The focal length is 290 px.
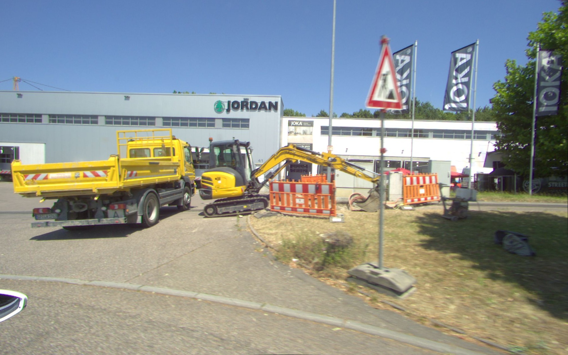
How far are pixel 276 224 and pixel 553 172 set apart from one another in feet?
53.5

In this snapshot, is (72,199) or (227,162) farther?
(227,162)

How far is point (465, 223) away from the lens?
24.8ft

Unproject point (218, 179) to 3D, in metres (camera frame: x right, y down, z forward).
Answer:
(-2.16, -0.10, 9.48)

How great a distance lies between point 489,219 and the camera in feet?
25.6

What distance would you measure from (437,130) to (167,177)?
128 ft

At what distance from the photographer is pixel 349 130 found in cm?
4506

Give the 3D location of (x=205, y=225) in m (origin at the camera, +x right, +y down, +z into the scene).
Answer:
(-2.25, 1.17, 8.29)

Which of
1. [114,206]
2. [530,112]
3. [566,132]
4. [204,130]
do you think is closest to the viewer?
[114,206]

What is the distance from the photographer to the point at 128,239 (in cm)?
691

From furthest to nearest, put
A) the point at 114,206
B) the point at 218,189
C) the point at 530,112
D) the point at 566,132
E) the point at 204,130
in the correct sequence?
1. the point at 204,130
2. the point at 530,112
3. the point at 566,132
4. the point at 218,189
5. the point at 114,206

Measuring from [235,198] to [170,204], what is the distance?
289cm

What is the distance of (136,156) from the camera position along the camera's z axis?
10.7 meters

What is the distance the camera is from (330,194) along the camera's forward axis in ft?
26.3

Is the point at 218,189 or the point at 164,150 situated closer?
the point at 218,189

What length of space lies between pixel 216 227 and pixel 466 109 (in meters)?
12.8

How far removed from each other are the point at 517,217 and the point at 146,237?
32.6 ft

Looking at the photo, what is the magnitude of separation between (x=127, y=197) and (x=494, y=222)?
9685 mm

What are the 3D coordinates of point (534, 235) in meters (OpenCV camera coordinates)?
(5.45, 1.09, 6.33)

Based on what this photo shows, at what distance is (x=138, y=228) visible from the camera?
323 inches

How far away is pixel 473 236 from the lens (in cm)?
615

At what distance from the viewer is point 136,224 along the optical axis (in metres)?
8.08

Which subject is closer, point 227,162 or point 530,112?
point 227,162
